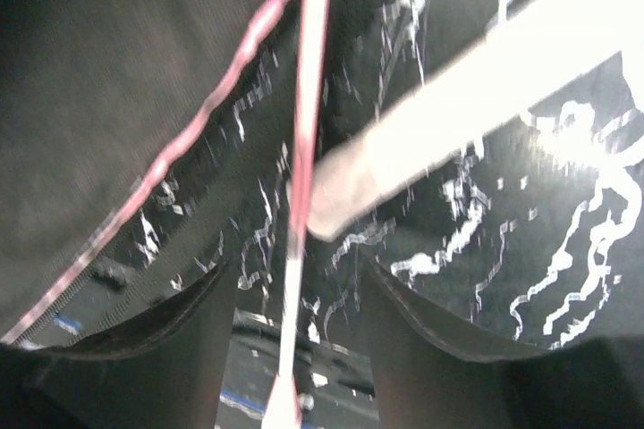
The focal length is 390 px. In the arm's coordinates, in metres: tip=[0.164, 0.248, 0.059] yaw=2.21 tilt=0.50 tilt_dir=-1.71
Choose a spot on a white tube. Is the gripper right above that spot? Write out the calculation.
White tube: at (563, 35)
Where the gripper would land: (316, 242)
Offset right in the image: about 0.069 m
Offset up in the image: about 0.083 m
Image right, in the arm's axes = (cos(yaw), sin(yaw)) = (cos(2.21), sin(2.21)) = (-0.597, 0.803)
Image up, in the arm's axes = (-sin(yaw), cos(yaw)) = (-0.803, -0.597)
Move = offset right * image right + offset up * image up = 0.069 * (-0.597, 0.803) + 0.083 * (-0.803, -0.597) = (-0.108, 0.006) m
Goal = tip + move = (0.164, 0.248) + (-0.108, 0.006) = (0.056, 0.254) m
Length of the move = sqrt((-0.108)^2 + 0.006^2) = 0.108 m
Lined up (within 0.02 m)? 0.108 >= 0.02, so no
